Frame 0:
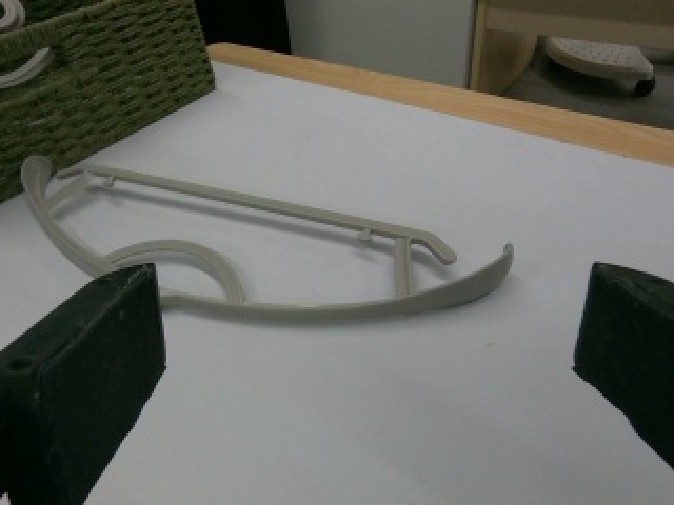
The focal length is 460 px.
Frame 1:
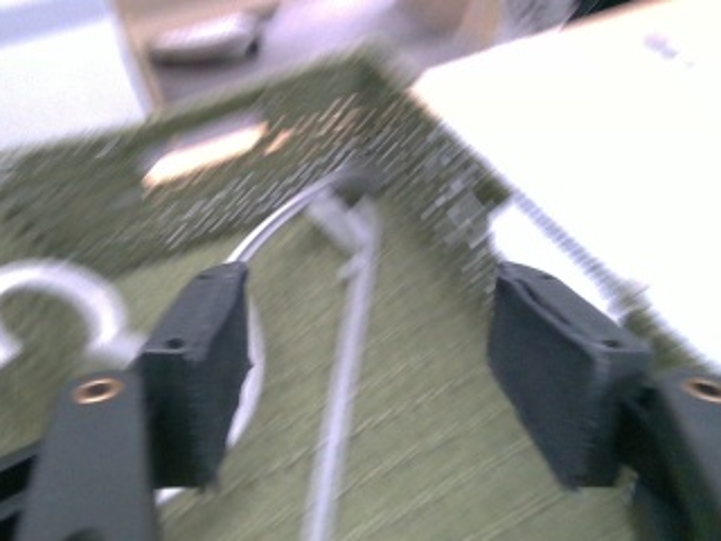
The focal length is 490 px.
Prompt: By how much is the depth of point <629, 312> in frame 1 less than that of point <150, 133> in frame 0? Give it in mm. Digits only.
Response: 270

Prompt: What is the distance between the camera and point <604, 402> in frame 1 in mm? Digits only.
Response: 71

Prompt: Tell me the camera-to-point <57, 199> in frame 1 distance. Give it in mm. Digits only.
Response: 290

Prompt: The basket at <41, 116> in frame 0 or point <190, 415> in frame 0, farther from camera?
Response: basket at <41, 116> in frame 0

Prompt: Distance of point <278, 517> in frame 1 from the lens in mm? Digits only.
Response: 245

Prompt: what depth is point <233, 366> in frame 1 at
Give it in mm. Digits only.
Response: 88

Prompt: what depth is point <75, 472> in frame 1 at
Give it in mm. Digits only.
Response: 53

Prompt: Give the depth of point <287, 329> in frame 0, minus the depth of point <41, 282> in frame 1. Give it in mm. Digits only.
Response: 47

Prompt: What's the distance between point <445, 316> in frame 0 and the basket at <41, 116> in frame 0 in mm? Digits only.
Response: 386

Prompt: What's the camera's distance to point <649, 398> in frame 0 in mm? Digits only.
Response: 75

